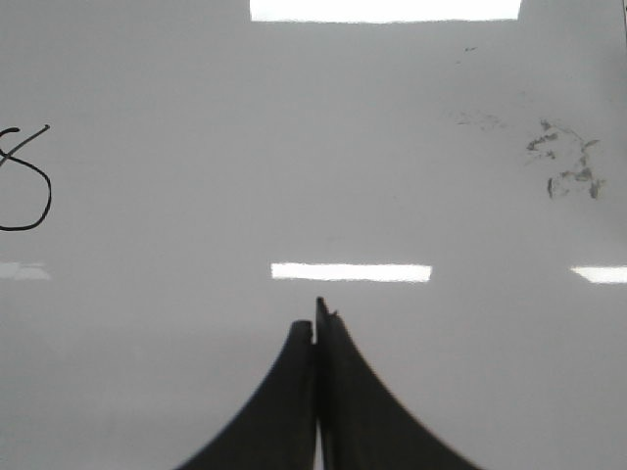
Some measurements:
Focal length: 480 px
> Depth estimate for the surface at (470, 446), please.
Roughly 32.3 centimeters from the viewpoint.
> How far away from the viewer does the surface at (577, 124) sit?
That's 35.5 centimeters.
> What's the distance between the surface at (577, 124) and the surface at (288, 144)?
Looks like 21.1 centimeters.
> Along the viewing direction, how far away is the surface at (47, 259)?
About 34.0 centimeters.
> Estimate the camera's range to the surface at (288, 144).
Maybe 35.3 centimeters.
> How far does the surface at (14, 161) sit from the surface at (400, 437)?
My estimate is 37.0 centimeters.
> How far away from the viewer does the surface at (512, 112) sit?
Roughly 35.6 centimeters from the viewpoint.
> At what distance from the camera does the surface at (14, 161) appear?
35.1 centimeters, roughly.
